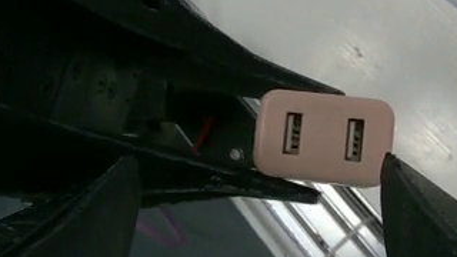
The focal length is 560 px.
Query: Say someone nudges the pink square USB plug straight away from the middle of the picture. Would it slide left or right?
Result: right
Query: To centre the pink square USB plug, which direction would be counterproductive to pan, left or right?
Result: left
